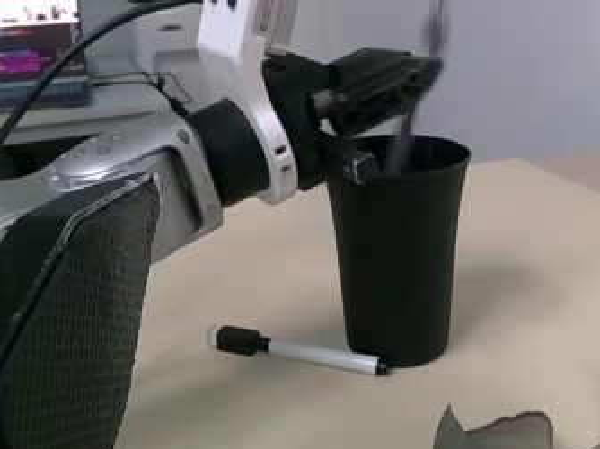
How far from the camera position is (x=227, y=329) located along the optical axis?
1.377 ft

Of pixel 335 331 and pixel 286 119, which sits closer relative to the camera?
pixel 286 119

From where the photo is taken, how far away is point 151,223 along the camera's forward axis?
0.102 m

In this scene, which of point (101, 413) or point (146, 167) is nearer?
point (101, 413)

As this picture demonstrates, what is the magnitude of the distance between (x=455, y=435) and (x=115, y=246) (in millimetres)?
239

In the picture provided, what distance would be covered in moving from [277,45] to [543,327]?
0.229 meters

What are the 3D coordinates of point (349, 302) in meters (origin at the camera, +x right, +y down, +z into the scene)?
(0.028, 0.042, 0.395)

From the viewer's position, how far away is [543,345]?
393 mm

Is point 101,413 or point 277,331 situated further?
point 277,331

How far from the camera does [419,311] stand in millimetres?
382

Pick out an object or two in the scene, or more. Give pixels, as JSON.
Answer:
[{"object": "thin dark marker", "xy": [439, 22]}]

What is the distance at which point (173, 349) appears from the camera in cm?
42.4

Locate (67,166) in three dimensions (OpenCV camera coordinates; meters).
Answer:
(-0.093, -0.024, 0.288)

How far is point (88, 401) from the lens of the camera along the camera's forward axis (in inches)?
3.06

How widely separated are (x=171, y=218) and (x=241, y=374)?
131mm

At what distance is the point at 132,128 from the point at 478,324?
23.7cm

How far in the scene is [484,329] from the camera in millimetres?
415

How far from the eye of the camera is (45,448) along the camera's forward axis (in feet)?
0.225
